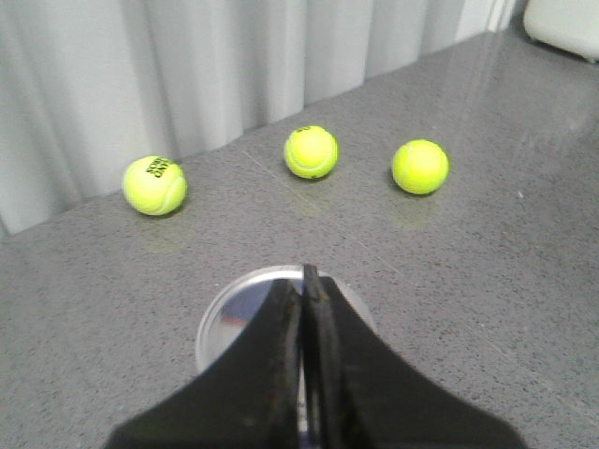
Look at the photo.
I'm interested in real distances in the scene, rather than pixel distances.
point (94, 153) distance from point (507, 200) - 499mm
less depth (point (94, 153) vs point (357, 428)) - Point (357, 428)
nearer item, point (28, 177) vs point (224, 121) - Point (28, 177)
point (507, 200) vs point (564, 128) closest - Point (507, 200)
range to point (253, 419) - 60mm
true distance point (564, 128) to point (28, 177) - 731mm
